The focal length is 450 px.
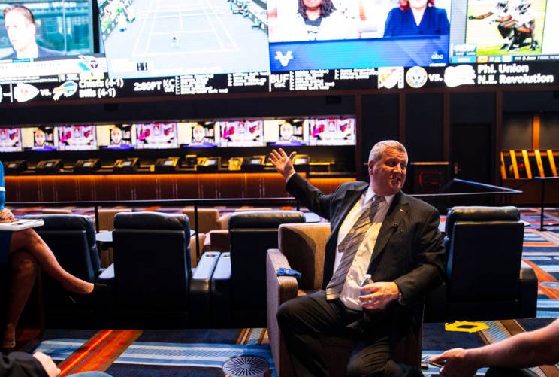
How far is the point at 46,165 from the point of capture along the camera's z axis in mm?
10226

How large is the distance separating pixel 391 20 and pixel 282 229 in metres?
6.09

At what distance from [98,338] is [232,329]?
37.5 inches

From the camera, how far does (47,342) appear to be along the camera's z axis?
3091 millimetres

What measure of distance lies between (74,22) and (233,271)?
706cm

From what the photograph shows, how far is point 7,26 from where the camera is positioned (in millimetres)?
8333

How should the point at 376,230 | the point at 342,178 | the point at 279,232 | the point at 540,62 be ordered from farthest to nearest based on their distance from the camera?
the point at 342,178, the point at 540,62, the point at 279,232, the point at 376,230

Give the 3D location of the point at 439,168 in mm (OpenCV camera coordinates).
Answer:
(3141, -398, 8880)

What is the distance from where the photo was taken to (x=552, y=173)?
9.38 metres

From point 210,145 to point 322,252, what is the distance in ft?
24.4

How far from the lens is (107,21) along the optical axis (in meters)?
8.11

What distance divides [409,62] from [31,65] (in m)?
7.14

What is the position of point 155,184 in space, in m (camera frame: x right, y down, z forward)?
(-2.75, -0.08, 9.93)

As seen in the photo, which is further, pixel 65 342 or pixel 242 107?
pixel 242 107

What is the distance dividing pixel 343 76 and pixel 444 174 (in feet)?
9.27

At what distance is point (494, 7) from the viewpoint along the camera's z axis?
7661mm

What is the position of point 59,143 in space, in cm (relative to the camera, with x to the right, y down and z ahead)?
(-506, -104, 1020)

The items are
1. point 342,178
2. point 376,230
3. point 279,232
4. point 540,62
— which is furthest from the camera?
point 342,178

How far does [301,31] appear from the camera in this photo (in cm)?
789

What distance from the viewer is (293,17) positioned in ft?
25.7

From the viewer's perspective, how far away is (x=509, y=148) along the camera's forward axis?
9793mm

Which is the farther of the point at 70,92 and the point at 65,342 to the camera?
the point at 70,92
